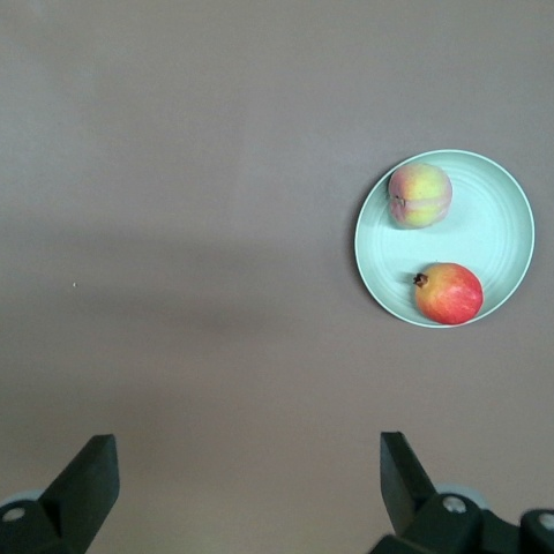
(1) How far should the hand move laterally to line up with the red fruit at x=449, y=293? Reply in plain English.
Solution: Approximately 216 millimetres to the right.
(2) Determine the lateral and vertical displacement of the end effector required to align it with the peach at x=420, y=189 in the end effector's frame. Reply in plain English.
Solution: It's 175 millimetres to the right and 120 millimetres up in the gripper's frame.
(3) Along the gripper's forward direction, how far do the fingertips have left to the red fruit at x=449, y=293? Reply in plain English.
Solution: I'd say 363 millimetres.
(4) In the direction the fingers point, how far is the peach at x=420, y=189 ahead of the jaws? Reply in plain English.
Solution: It's 355 millimetres.
